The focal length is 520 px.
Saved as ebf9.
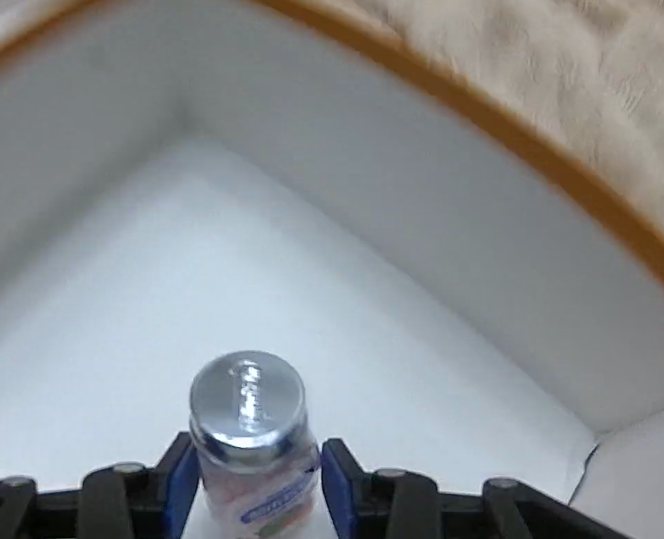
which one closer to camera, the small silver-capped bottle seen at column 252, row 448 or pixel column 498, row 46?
The small silver-capped bottle seen at column 252, row 448.

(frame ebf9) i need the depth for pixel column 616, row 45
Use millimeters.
336mm.

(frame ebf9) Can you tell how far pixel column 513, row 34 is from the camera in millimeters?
359mm.

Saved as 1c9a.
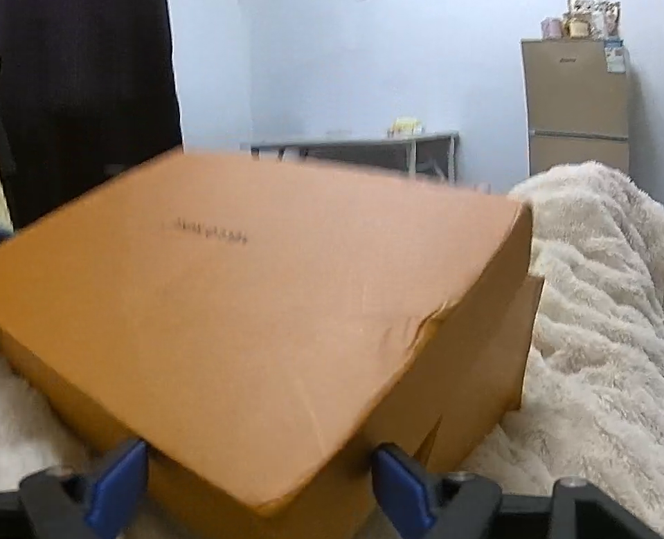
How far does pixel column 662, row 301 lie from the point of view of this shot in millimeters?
663mm.

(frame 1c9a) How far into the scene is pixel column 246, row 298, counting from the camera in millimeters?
161mm.

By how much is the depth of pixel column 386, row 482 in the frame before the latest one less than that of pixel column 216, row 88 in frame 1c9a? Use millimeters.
2764mm.

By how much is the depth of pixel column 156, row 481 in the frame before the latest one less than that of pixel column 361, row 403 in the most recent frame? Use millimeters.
37mm.

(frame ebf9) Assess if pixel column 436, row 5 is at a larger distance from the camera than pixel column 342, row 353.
Yes.

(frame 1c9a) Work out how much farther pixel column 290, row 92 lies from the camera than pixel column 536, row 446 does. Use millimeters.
2546mm.

